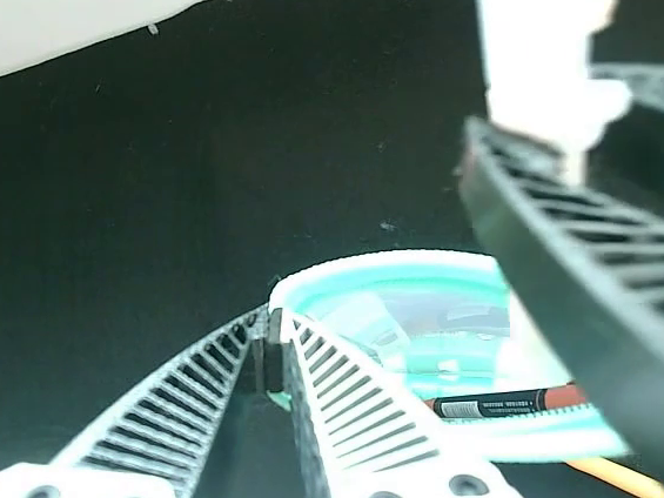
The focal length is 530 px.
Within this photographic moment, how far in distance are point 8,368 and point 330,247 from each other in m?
0.23

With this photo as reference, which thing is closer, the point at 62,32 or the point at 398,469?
the point at 398,469

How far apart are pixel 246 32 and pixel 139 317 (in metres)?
0.20

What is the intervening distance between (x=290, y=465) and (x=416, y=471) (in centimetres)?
25.0

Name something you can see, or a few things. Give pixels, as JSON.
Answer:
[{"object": "red-and-black pen", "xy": [498, 405]}, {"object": "pouch", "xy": [415, 318]}]

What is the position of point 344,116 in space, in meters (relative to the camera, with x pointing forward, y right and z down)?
(0.327, 0.008, -0.081)

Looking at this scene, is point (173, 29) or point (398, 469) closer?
point (398, 469)

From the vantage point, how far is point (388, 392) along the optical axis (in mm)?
100

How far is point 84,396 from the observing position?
332 millimetres

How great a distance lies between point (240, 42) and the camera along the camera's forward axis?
1.133ft

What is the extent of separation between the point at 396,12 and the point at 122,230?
222 mm

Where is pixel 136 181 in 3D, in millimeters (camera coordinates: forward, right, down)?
(347, -128, -44)

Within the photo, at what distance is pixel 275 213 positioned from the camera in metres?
0.33

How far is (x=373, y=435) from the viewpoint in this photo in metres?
0.09

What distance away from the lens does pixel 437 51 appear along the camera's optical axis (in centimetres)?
32.1

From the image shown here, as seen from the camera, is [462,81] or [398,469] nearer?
[398,469]

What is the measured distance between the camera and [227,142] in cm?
33.9

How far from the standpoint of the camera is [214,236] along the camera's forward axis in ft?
1.09
